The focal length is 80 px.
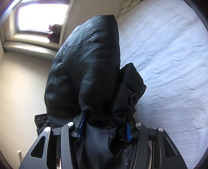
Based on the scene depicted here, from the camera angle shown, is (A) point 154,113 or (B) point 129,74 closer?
(B) point 129,74

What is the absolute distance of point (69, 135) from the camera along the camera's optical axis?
0.204ft

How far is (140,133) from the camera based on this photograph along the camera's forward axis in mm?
61

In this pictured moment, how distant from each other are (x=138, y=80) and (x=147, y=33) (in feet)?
0.64

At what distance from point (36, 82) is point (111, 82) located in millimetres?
1385

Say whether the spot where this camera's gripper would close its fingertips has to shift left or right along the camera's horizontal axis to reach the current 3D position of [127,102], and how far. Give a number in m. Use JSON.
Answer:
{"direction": "right", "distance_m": 0.029}

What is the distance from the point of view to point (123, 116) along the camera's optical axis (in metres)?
0.09

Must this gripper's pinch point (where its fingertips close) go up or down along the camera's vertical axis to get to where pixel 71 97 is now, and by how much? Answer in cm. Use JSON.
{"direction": "up", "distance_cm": 2.2}

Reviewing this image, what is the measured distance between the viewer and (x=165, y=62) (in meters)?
0.11

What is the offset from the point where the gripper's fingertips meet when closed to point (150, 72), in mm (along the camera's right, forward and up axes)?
(104, 23, 73)

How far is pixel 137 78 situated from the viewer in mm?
95

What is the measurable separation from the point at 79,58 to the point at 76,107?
7.3cm

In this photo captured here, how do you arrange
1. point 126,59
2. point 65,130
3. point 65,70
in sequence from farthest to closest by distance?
point 126,59
point 65,70
point 65,130

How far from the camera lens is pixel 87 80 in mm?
88

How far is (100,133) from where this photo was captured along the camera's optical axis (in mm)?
79

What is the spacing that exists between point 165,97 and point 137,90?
0.07 m

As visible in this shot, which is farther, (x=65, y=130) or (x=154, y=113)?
(x=154, y=113)

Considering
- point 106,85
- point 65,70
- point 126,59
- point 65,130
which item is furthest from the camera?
point 126,59

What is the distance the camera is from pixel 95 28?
91 millimetres

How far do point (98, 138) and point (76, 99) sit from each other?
68 mm

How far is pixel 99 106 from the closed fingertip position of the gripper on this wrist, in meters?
0.04

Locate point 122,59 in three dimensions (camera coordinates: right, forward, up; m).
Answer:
(0.076, 0.286, 0.113)

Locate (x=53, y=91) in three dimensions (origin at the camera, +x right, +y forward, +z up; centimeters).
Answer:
(-8.3, 11.8, -0.5)

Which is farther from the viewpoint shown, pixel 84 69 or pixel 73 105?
pixel 73 105

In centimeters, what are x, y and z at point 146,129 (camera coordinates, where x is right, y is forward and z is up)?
(4.4, 6.5, -4.2)

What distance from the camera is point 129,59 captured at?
0.791ft

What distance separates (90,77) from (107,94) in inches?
1.06
